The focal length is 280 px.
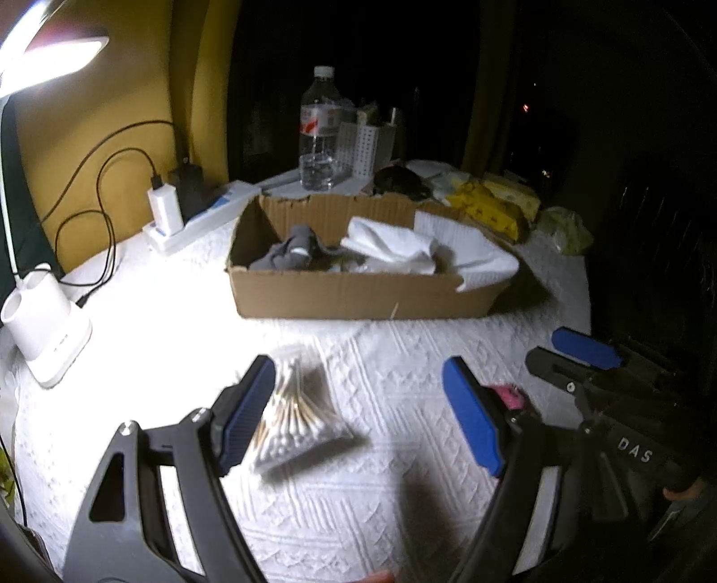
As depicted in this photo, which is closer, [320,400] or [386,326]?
[320,400]

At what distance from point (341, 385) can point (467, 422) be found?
0.448 ft

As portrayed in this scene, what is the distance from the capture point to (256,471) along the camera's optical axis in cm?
13.3

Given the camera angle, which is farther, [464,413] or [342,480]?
[342,480]

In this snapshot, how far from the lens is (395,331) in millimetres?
255

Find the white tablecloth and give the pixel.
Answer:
(395,359)

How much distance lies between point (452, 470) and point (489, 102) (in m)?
0.950

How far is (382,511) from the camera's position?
0.451 ft

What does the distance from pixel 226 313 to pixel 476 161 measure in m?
0.906

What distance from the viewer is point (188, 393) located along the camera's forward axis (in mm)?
177

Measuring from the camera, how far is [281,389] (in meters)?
0.167

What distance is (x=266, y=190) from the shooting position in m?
0.446

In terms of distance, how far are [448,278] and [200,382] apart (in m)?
0.221

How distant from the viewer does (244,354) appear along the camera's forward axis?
0.214m

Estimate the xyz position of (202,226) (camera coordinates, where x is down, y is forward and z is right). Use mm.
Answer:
(-84, 321, -206)

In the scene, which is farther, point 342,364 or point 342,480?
point 342,364

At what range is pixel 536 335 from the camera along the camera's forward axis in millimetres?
270

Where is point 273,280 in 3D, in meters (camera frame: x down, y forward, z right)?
(-0.007, 0.201, -0.063)
